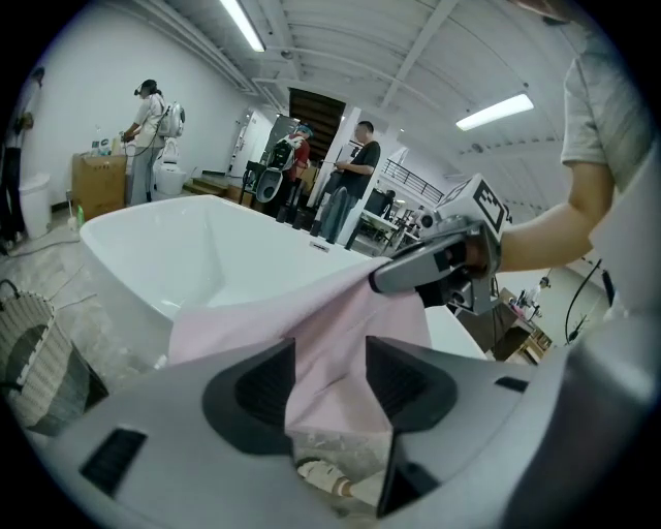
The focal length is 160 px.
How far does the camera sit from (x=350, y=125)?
2838mm

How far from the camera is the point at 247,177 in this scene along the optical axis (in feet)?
7.706

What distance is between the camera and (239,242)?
2.599ft

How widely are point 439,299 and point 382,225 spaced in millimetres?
3316

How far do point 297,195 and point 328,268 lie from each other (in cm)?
233.7

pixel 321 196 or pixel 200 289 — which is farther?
pixel 321 196

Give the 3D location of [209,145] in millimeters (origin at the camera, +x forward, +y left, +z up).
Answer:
(2542, 2883, 2795)

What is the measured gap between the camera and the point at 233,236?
780 millimetres

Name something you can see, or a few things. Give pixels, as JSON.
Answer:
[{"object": "cloth", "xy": [310, 309]}]

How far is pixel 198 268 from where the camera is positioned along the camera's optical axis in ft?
2.230

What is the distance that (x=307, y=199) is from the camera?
3.239 meters

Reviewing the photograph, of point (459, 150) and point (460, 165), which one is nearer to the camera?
point (459, 150)

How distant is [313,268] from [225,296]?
1.759 ft

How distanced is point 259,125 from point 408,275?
6.168 meters

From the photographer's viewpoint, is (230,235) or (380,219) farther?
(380,219)

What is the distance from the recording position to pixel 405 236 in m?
3.475

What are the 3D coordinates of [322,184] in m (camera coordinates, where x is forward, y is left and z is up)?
(3.148, 0.204, 1.726)

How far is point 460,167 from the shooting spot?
2.638 metres
